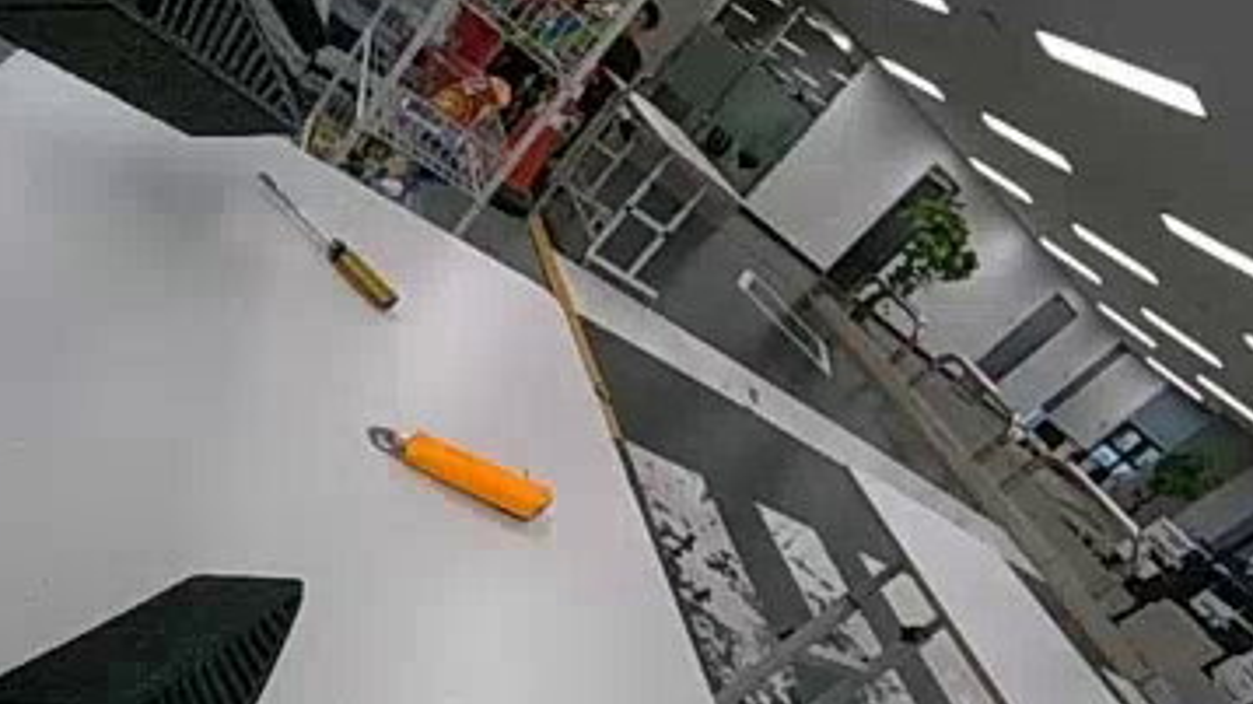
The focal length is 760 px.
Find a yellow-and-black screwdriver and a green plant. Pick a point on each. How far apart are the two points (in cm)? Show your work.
Yellow-and-black screwdriver: pixel (355, 271), depth ≈ 67.4 cm
Green plant: pixel (939, 257), depth ≈ 752.1 cm
Gap in the image plane ≈ 384.1 cm
Depth gap = 752.1 - 67.4 = 684.7 cm
Straight-line distance = sqrt(gap in the image plane^2 + depth gap^2) = sqrt(384.1^2 + 684.7^2) = 785.1 cm
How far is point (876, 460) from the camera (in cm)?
490.1
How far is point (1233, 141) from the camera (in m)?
4.19
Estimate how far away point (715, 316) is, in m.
4.88
